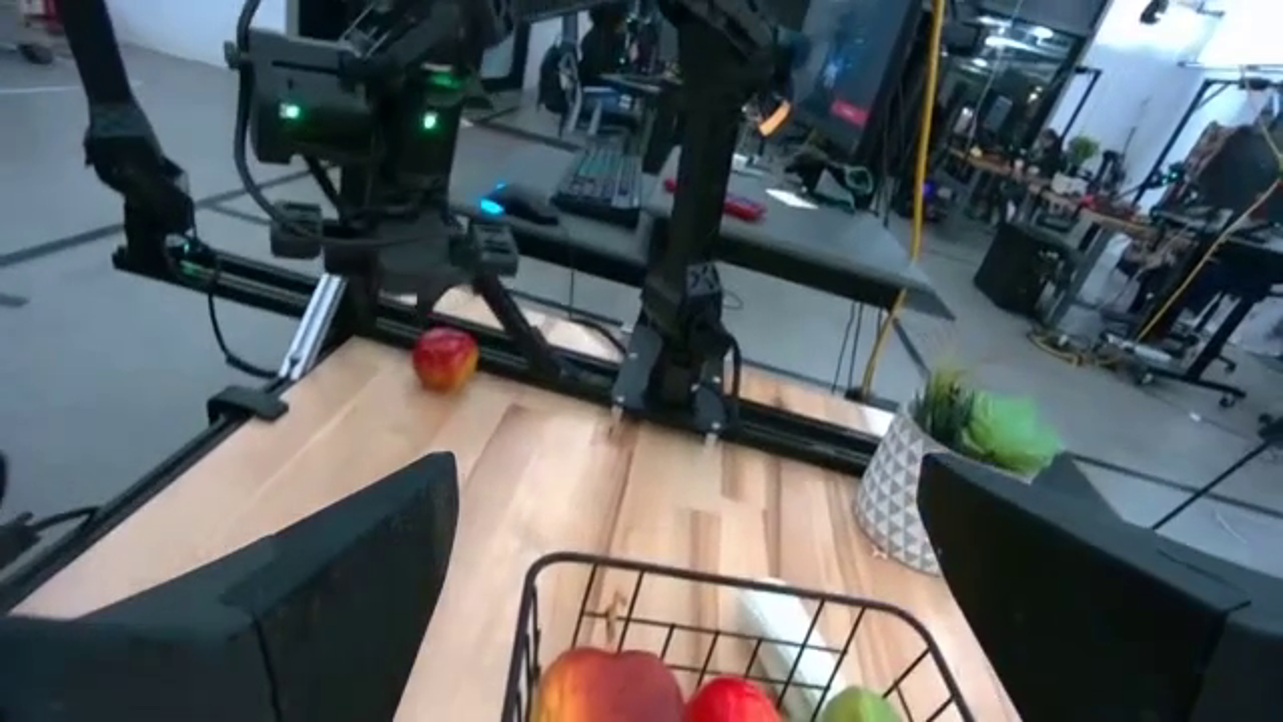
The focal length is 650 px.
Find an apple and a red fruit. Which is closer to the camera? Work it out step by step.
Apple: at (444, 357), depth ≈ 64.5 cm
Red fruit: at (604, 684), depth ≈ 26.4 cm
Compare the depths: 26.4 < 64.5
Answer: red fruit
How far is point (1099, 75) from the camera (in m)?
4.856
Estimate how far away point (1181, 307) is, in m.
4.279
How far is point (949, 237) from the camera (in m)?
5.837
